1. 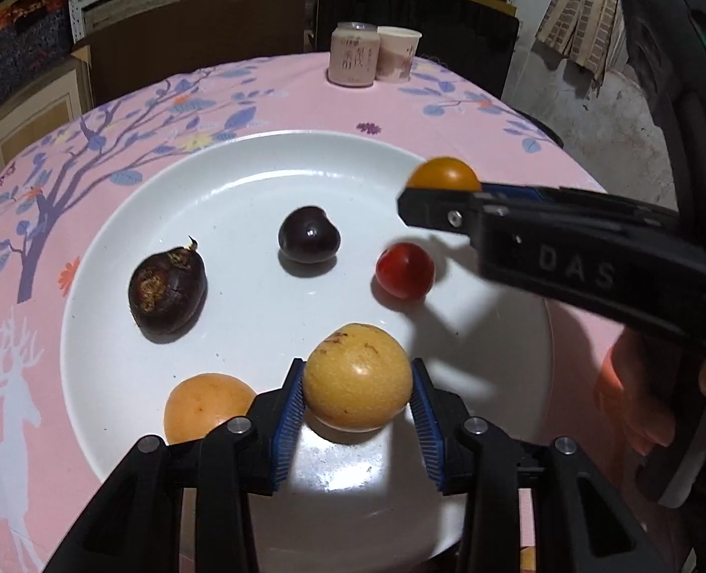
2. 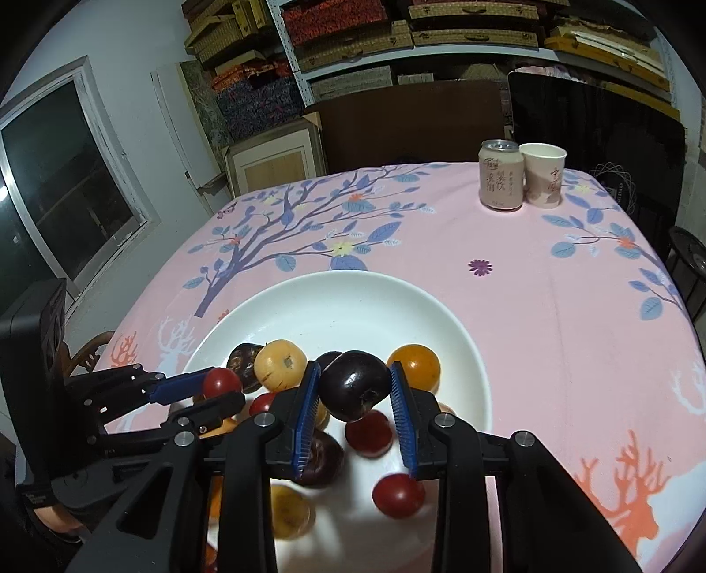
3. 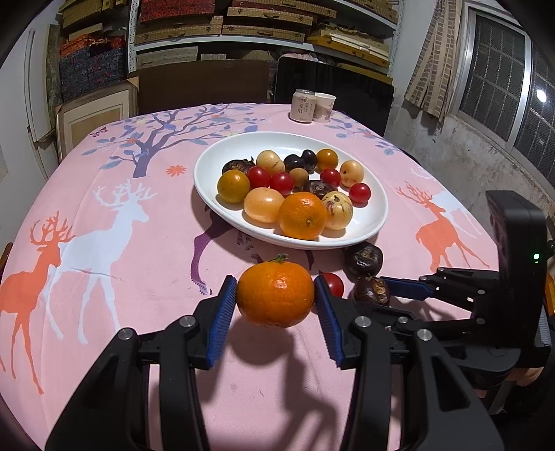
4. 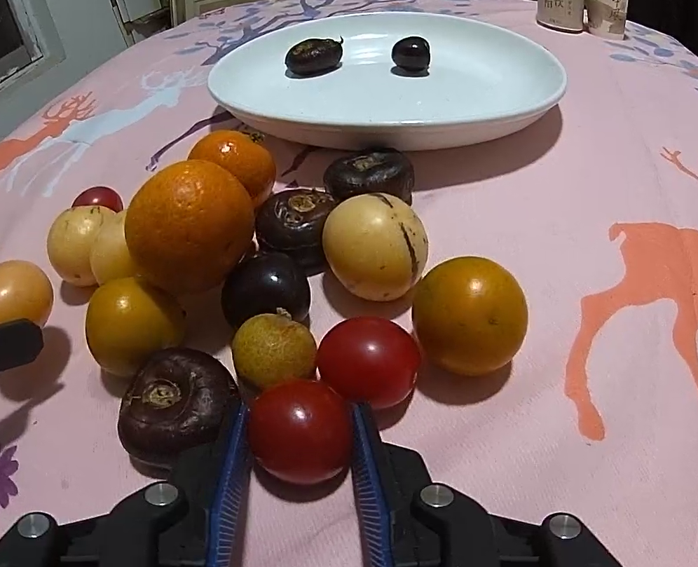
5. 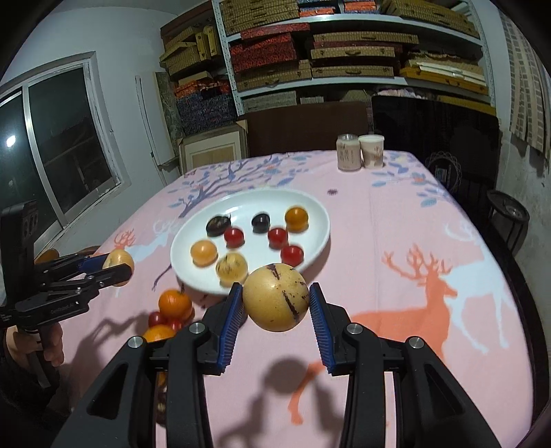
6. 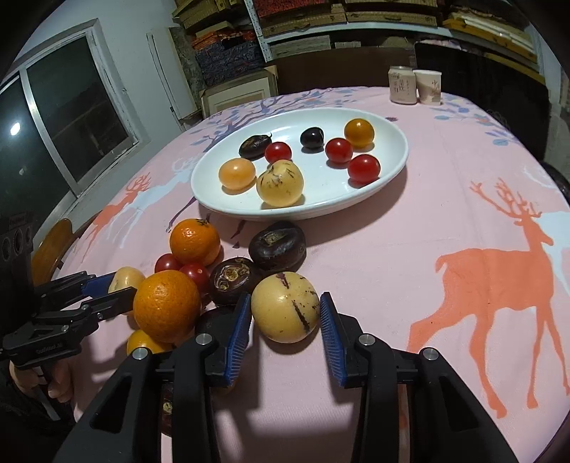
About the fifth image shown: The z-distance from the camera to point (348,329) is 7.6 centimetres.
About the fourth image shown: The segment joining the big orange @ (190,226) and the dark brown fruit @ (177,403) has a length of 5.5 centimetres.
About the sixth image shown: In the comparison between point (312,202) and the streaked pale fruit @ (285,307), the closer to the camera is the streaked pale fruit @ (285,307).
